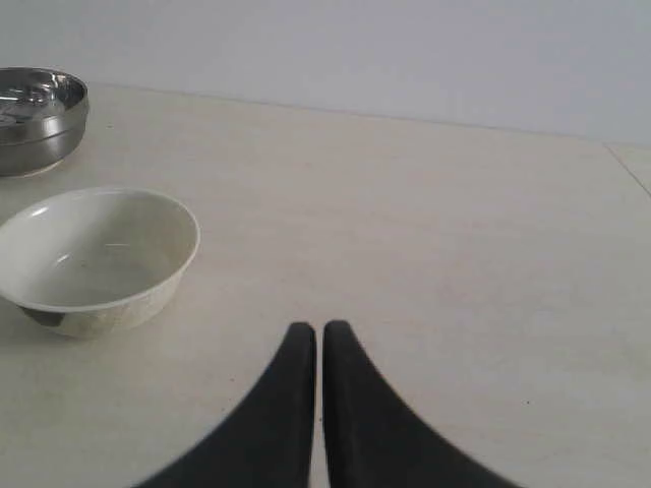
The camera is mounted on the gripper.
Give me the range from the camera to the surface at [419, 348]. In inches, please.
13.8 inches
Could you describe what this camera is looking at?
The view shows a pale, wood-like tabletop with a plain light wall behind it. A white bowl and a shiny metal bowl sit at the left, while the rest of the surface is mostly empty. Two dark gripper fingers reach in from the bottom edge.
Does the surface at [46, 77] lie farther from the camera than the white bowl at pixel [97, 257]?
yes
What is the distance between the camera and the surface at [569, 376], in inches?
13.5 inches
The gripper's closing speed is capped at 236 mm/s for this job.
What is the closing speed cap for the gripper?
236 mm/s
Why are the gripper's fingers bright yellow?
They aren't yellow; the gripper's fingers are black.
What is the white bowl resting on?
The pale tabletop
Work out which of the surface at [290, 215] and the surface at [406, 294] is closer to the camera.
the surface at [406, 294]
